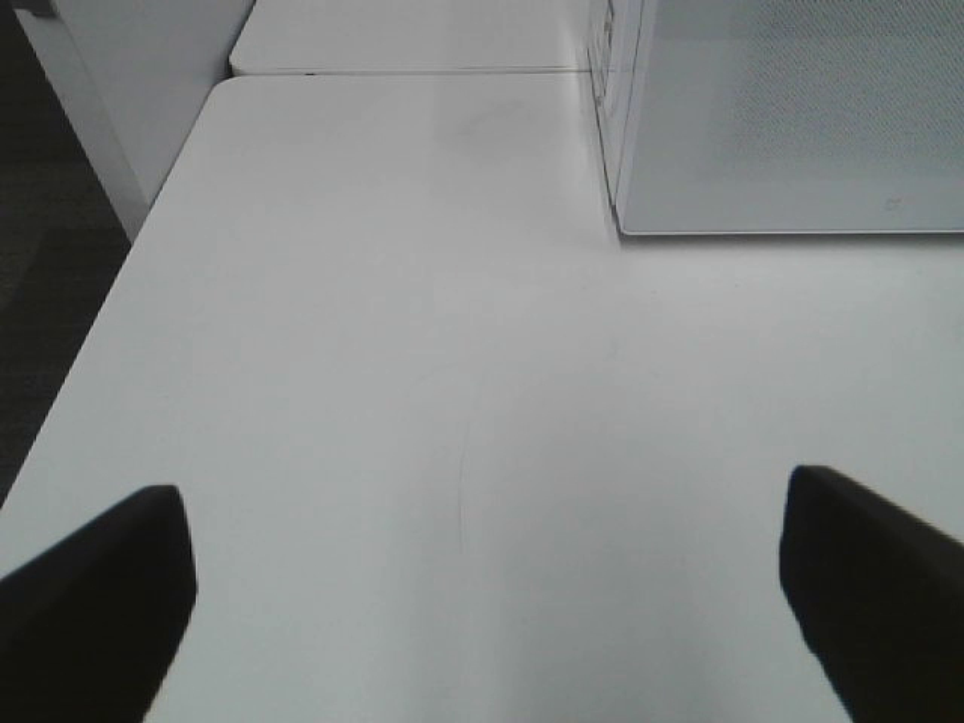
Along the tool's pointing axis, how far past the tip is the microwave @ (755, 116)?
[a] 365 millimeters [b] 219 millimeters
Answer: [a] 365 millimeters
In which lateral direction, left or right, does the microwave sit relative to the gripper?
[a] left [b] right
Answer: [b] right
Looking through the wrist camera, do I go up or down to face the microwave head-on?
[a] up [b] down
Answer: [a] up
